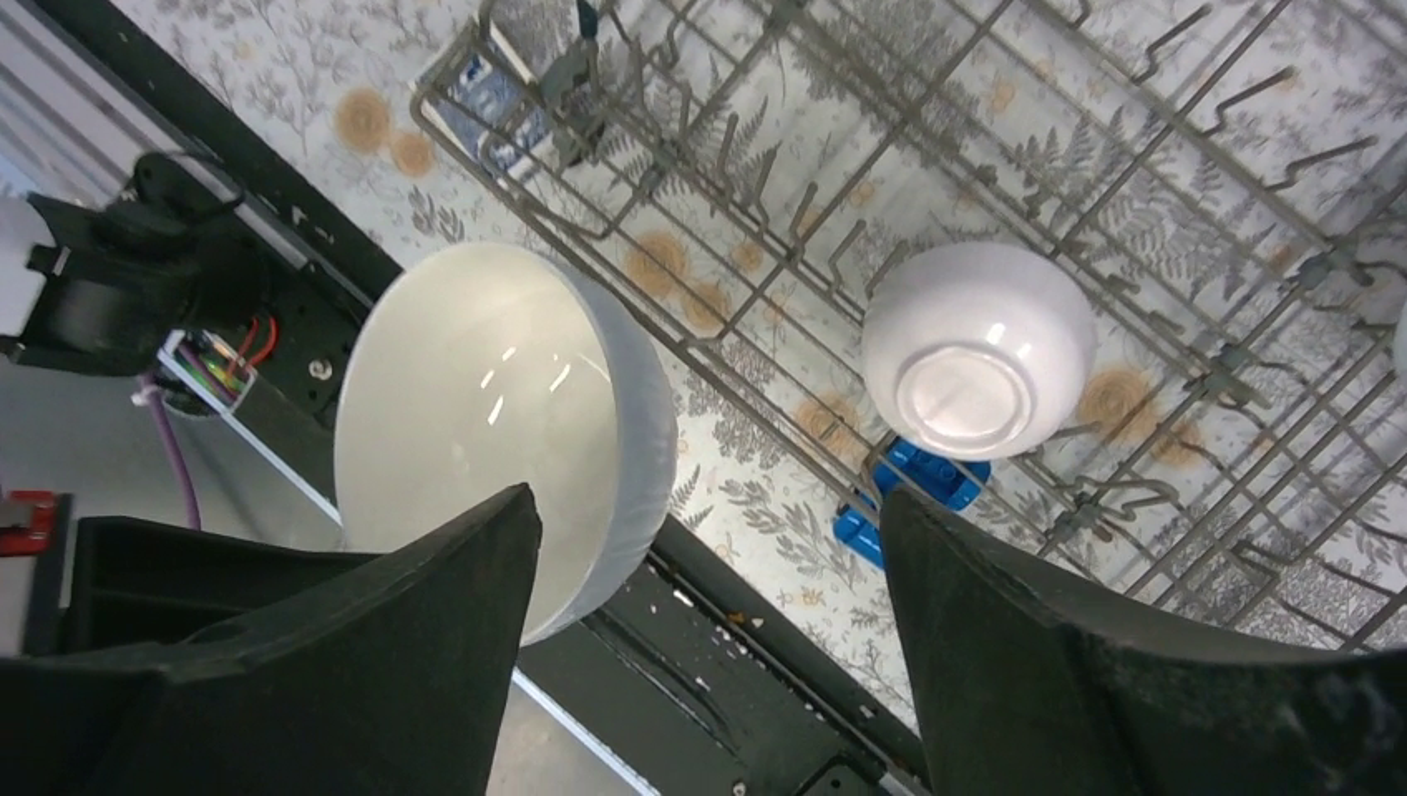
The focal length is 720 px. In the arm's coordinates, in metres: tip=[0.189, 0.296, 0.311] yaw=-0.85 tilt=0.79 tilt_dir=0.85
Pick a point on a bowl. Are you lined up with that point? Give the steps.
Bowl: pixel (505, 390)
Spot straight below the gripper: (775, 389)
Error right in the picture ~ -0.084 m
Error up in the picture ~ 0.015 m
Picture right, in the arm's axes = (cos(yaw), sin(yaw)) = (cos(-0.85), sin(-0.85)) = (0.660, -0.751)
Picture up, in the arm's axes = (-sin(yaw), cos(yaw)) = (0.751, 0.660)
Move = error right * picture right + error up * picture up = -0.084 * (0.660, -0.751) + 0.015 * (0.751, 0.660) = (-0.044, 0.073) m
Goal = tip + move = (0.189, 0.296) + (-0.044, 0.073) = (0.145, 0.369) m
Distance to move = sqrt((-0.044)**2 + 0.073**2) = 0.085 m
Lined up (within 0.02 m)? 0.085 >= 0.02, so no
